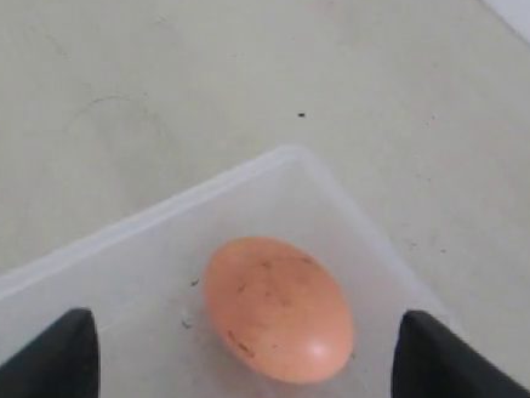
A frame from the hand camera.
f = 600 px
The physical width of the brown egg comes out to 5.6 cm.
